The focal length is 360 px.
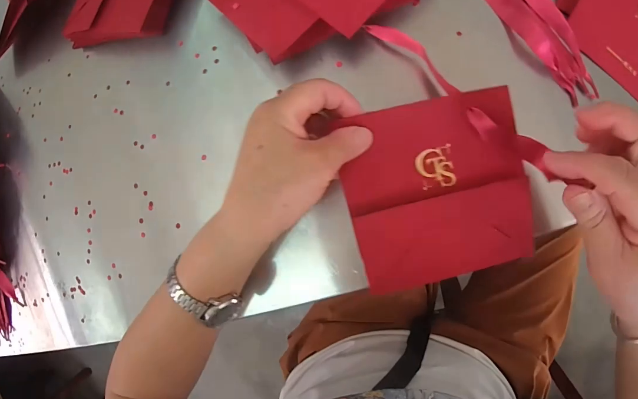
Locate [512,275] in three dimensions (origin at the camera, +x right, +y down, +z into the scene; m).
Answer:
(0.276, 0.110, 0.456)

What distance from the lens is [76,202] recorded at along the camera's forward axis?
337 mm

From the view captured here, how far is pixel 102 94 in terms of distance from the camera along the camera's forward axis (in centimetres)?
33.6

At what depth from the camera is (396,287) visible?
276 mm

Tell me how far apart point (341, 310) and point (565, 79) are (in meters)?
0.359

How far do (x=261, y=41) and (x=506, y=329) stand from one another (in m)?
0.445

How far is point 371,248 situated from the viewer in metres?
0.270

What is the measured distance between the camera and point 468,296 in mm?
519

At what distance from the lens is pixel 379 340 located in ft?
1.247

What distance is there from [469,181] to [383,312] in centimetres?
22.6

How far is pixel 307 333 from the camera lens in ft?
1.447

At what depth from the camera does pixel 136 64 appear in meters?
0.330

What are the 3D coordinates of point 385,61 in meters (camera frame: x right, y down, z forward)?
(0.056, -0.124, 0.302)

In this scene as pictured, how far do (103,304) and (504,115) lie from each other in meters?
0.421

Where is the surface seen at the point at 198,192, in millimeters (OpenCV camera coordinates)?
(-108, -6, 310)

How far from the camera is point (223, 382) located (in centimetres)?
105.1
